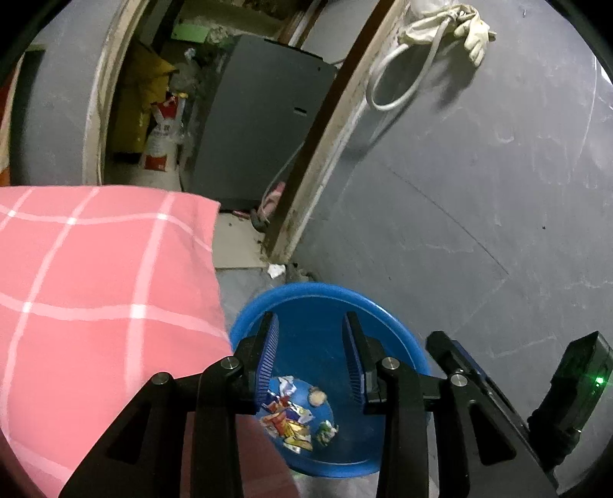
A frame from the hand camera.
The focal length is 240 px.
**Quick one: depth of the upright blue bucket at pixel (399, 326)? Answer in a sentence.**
The camera depth at the upright blue bucket at pixel (399, 326) is 0.335 metres.

